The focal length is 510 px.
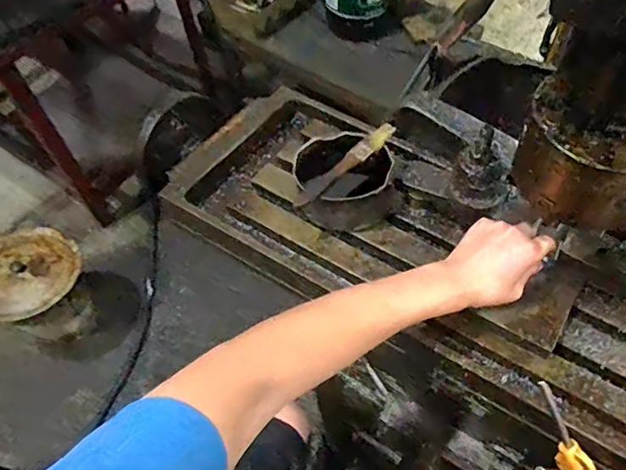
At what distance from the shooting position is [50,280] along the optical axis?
1.333 metres

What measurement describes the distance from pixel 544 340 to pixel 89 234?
1555 millimetres

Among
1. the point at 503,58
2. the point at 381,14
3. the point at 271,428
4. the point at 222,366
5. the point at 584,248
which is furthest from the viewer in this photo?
the point at 381,14

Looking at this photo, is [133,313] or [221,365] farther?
[133,313]

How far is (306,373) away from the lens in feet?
1.219

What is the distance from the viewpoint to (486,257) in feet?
1.465

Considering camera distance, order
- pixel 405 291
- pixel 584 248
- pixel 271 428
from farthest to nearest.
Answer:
pixel 271 428 > pixel 584 248 > pixel 405 291

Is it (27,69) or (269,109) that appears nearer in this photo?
(269,109)

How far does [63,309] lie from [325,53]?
3.267 feet

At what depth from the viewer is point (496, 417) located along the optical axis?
0.588 m

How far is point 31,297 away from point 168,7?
162.1 centimetres

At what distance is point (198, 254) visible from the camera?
1.676 meters

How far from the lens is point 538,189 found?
41.3 centimetres

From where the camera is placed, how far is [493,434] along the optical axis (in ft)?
1.912

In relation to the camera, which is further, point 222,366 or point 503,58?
point 503,58

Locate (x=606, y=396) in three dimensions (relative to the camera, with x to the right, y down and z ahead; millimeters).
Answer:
(282, 156, 447)

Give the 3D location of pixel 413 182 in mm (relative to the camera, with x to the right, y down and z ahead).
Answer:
(119, -59, 586)

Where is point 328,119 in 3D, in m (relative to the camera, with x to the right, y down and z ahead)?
(0.028, -0.161, 0.745)

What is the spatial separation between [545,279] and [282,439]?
1.296 feet

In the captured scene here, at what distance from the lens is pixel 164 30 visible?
2557 millimetres

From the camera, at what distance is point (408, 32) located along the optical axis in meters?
1.520

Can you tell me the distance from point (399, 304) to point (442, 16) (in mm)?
1330

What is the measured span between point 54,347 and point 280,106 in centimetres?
108.9
